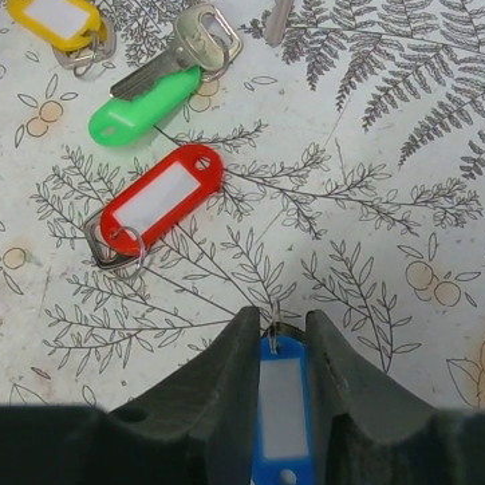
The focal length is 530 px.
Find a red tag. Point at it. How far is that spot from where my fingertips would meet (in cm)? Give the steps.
Where the fingertips would meet: at (281, 323), depth ≈ 14.9 cm
Red tag: at (176, 185), depth ≈ 18.2 cm
Ahead = object depth − fingertip depth = 18.2 − 14.9 = 3.3 cm
Right of the fingertips ≈ -3.6 cm
Down from the fingertips ≈ -4.4 cm
Straight-line distance = √(ahead² + right² + down²) = √(3.3² + (-3.6)² + (-4.4)²) = 6.6 cm
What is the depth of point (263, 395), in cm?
16.3
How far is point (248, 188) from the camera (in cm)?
18.3
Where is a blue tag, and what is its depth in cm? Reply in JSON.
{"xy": [283, 473], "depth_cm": 15.6}
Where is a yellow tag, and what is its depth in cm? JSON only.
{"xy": [66, 20], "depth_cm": 20.3}
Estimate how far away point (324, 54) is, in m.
0.20
